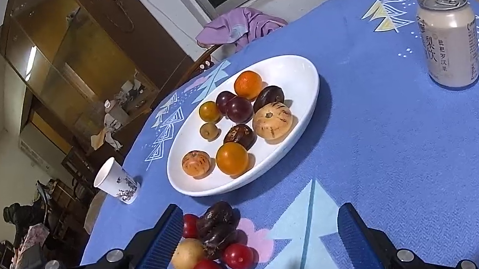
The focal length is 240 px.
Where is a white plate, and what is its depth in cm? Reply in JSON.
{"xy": [294, 73], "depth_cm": 34.7}
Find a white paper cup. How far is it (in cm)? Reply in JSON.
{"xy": [113, 179], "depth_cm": 40.0}
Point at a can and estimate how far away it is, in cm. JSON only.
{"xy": [446, 18], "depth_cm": 14.3}
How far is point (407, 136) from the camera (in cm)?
20.0
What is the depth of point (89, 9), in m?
0.869
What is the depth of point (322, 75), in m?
0.336
